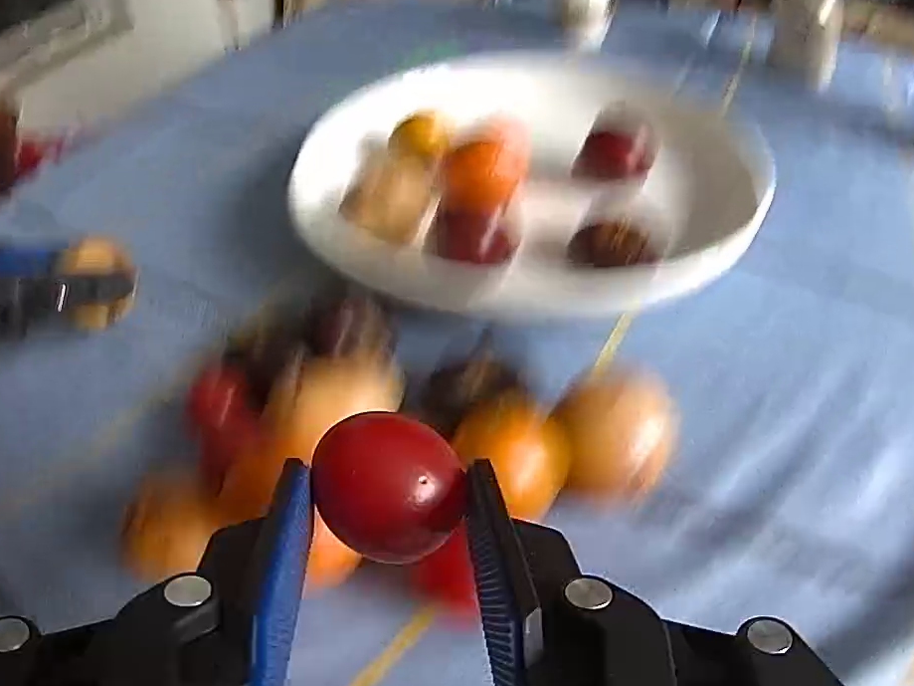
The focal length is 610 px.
Input: i need the depth for the wrinkled dark brown fruit located at (611, 243)
Roughly is fine.
Output: 10 in
Input: What's the distance from my viewpoint to the small bright red round fruit located at (384, 477)? Roughly is fine.
Output: 4 in
Input: Is the small bright red round fruit located at (384, 477)'s width under 0.7 in?
Output: no
